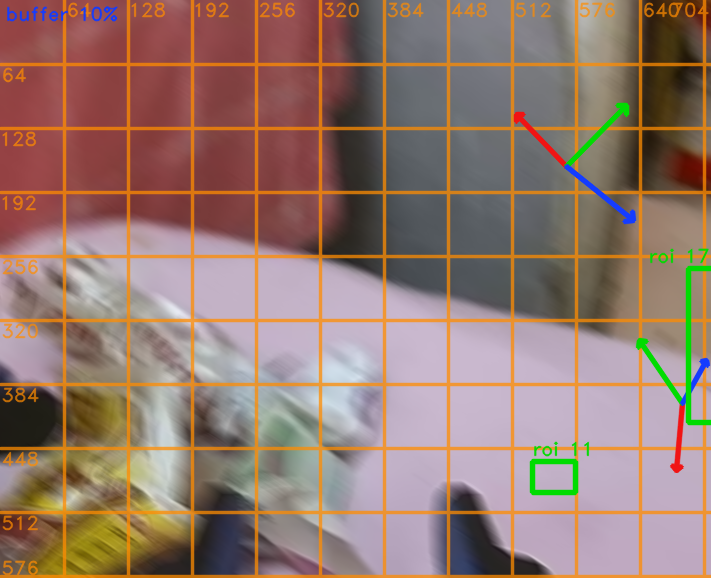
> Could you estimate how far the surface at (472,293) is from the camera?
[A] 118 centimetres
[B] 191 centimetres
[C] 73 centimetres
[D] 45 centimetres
C
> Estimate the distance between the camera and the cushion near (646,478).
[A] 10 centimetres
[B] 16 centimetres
B
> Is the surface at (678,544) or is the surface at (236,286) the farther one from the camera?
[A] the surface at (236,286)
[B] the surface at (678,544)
A
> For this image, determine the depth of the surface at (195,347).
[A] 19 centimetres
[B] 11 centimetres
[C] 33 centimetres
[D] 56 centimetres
A
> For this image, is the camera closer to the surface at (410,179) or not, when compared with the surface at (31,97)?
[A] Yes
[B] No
B
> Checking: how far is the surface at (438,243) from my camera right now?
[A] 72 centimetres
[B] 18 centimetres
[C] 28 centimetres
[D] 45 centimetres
A
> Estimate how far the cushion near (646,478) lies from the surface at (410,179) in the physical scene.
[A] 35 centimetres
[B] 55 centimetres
B
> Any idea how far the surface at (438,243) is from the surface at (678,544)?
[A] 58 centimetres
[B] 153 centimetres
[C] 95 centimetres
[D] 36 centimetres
A
